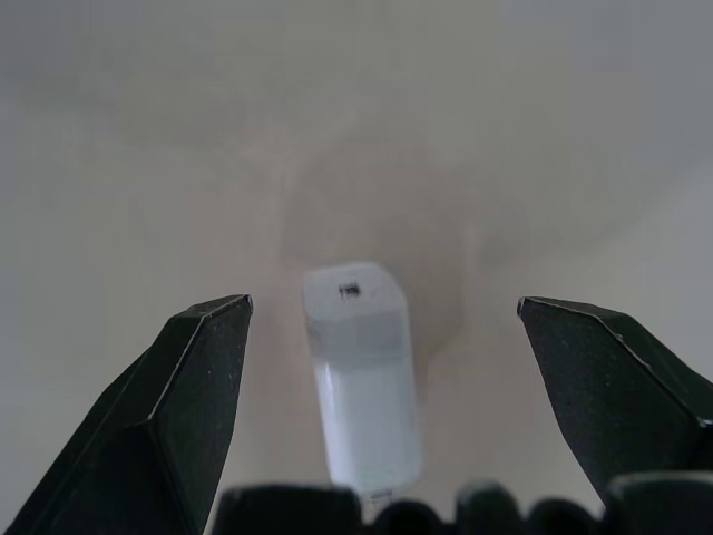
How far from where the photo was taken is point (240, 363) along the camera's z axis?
0.095m

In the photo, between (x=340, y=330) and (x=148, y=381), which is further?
(x=340, y=330)

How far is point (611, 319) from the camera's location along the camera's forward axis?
7.4 cm

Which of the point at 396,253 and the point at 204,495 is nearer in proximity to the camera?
the point at 204,495

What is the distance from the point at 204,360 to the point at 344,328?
38mm

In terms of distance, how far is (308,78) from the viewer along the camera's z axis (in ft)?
0.376

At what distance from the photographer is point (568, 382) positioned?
0.085m

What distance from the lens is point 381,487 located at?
103 mm

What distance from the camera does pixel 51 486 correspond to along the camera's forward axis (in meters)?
0.054

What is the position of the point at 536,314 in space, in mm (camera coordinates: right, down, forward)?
(41, 11, 97)

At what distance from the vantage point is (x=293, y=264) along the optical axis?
0.125m

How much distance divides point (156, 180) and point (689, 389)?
118 mm

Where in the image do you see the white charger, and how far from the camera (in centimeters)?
(360, 373), 10.8 centimeters

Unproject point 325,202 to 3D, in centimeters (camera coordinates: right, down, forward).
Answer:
(-0.7, -1.8, 12.3)

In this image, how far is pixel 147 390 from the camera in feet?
0.203

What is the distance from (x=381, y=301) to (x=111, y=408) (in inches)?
2.38

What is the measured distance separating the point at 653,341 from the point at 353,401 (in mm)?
65
